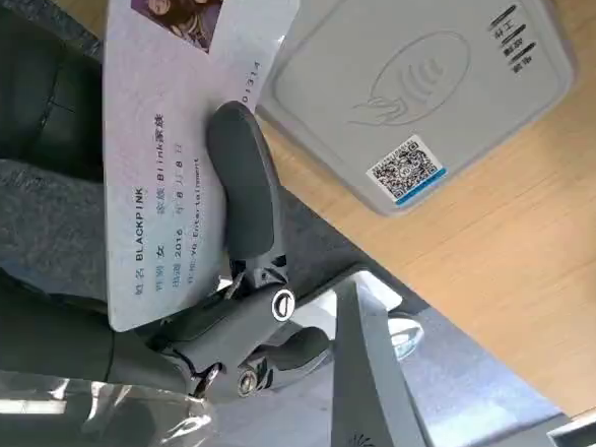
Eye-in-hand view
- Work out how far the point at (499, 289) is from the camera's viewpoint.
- 0.30 m
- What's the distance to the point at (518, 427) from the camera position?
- 2.81 m
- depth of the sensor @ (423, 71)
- 0.14 m
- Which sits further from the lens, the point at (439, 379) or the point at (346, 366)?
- the point at (439, 379)
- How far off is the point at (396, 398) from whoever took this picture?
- 1.28 m
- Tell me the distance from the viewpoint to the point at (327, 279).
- 1.45 m
